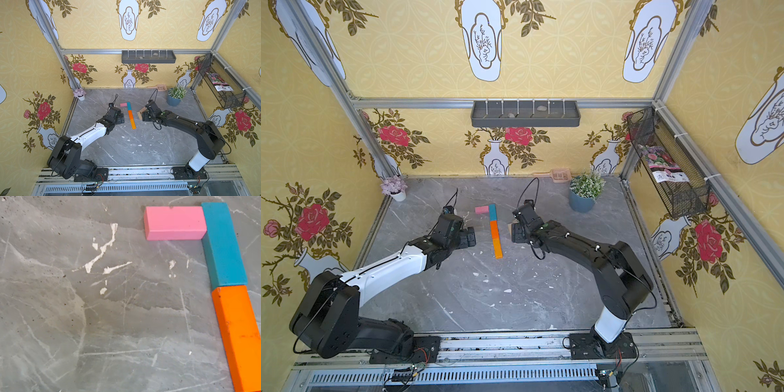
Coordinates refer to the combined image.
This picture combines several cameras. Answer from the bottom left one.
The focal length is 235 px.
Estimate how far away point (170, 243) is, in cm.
24.4
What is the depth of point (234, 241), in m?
0.23
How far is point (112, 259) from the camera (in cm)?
23.1
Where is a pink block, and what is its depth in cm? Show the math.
Location: (175, 221)
Edge pixels: (144, 223), (205, 223)
Size in pixels = 205 - 144 = 61 px
True size ≈ 6.3 cm
Depth = focal length × true size / size in pixels = 235 × 6.3 / 61 = 24.3 cm
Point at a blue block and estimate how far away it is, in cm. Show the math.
Location: (224, 243)
Edge pixels: (211, 202), (230, 286)
Size in pixels = √((230 - 211)² + (286 - 202)²) = 86 px
True size ≈ 8.9 cm
Depth = focal length × true size / size in pixels = 235 × 8.9 / 86 = 24.3 cm
